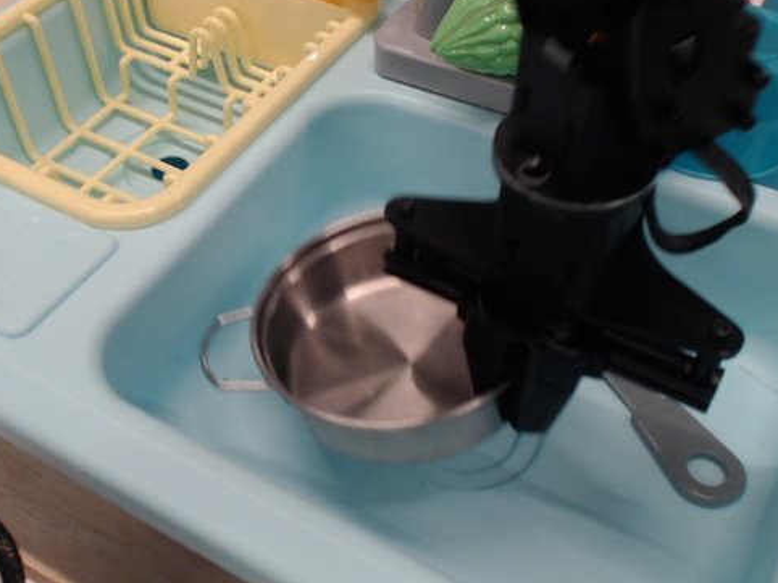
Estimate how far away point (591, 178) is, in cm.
22.7
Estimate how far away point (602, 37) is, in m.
0.213
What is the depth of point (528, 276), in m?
0.264
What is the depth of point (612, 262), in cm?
27.3
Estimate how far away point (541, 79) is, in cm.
22.3
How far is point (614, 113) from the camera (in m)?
0.214
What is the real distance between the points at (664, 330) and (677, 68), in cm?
7.5
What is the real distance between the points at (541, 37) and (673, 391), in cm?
11.5
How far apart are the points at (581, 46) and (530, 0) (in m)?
0.022
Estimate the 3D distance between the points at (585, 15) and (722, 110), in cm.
3.7
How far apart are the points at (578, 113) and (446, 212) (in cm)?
7.8
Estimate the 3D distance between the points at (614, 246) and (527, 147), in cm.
4.6
